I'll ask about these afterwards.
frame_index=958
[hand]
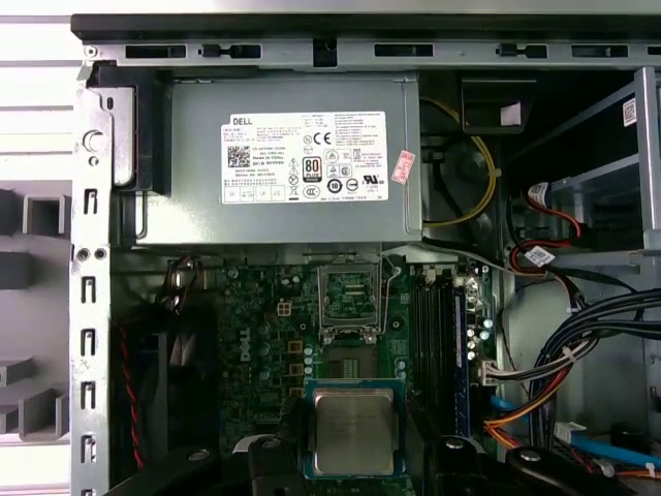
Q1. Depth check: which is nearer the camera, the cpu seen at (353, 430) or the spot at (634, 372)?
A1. The cpu seen at (353, 430) is nearer.

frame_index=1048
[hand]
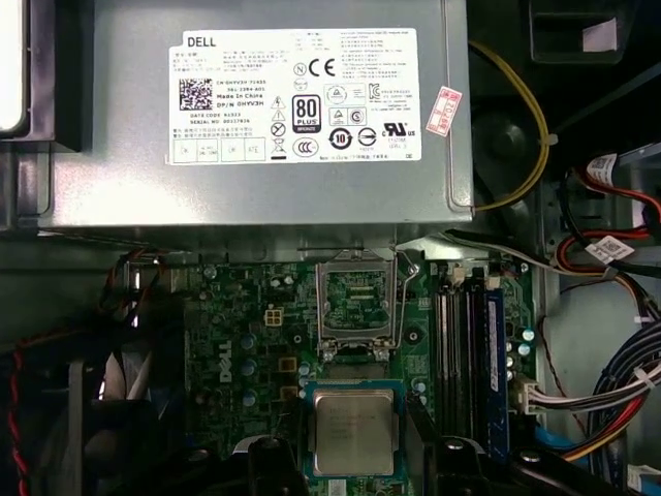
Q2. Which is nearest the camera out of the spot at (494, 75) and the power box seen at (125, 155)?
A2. It looks like the power box seen at (125, 155) is nearer.

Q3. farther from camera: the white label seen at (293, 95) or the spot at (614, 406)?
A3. I think the spot at (614, 406).

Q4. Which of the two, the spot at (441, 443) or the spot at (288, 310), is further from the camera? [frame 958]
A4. the spot at (288, 310)

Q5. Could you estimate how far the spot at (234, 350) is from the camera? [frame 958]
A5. The depth is 328mm.

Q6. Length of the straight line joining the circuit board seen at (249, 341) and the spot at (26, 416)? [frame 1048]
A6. Estimated: 144mm.

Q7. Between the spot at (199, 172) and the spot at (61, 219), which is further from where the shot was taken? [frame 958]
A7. The spot at (61, 219) lies farther out.

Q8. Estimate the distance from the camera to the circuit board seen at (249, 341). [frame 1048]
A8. The circuit board seen at (249, 341) sits about 256mm away.

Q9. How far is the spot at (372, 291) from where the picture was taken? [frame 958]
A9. 331mm, roughly.

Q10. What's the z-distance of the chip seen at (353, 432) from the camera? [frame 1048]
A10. It's roughly 150mm from the lens.

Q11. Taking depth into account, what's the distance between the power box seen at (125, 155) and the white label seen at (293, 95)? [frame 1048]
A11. Best guess: 55mm.

